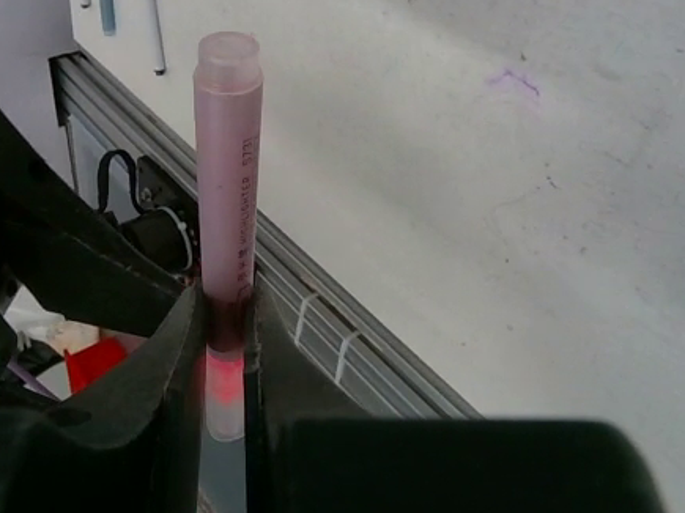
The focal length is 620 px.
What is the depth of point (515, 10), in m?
0.262
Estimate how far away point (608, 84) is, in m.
0.241
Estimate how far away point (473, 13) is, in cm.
27.9
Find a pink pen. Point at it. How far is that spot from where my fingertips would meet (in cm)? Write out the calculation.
Where the fingertips would meet: at (230, 298), depth ≈ 14.9 cm
Pink pen: at (227, 77), depth ≈ 9.9 cm
Ahead = object depth - fingertip depth = 9.9 - 14.9 = -5.0 cm
Right of the fingertips ≈ 0.2 cm
Down from the fingertips ≈ -4.1 cm
Distance = √(ahead² + right² + down²) = √((-5.0)² + 0.2² + (-4.1)²) = 6.5 cm
